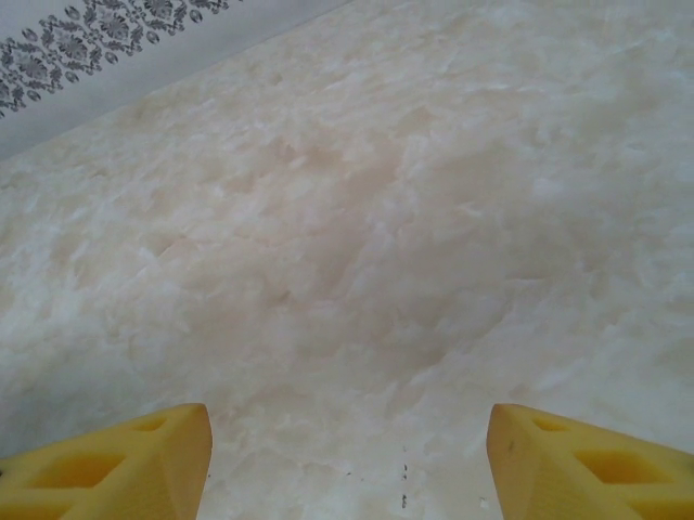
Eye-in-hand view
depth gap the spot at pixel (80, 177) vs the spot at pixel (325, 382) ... 216 mm
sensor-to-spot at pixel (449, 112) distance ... 344 mm
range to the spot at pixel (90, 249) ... 415 mm
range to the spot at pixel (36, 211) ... 482 mm
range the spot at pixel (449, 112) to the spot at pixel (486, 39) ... 88 mm
